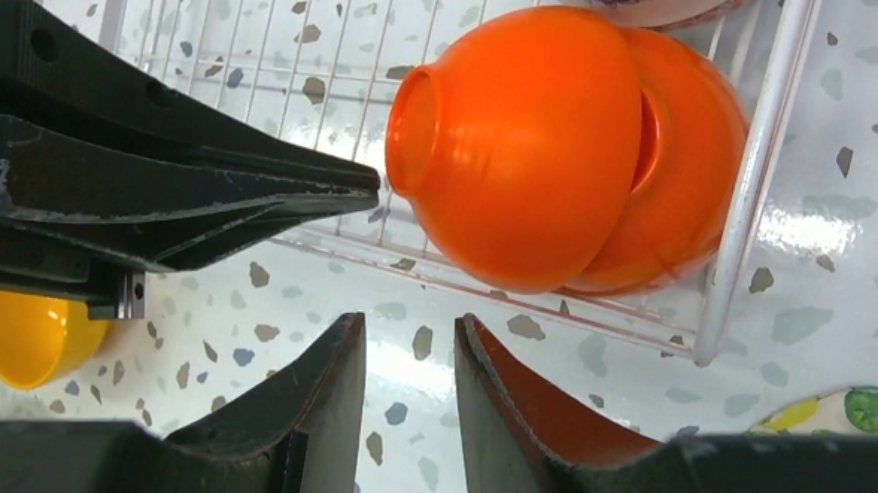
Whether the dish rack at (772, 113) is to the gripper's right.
Yep.
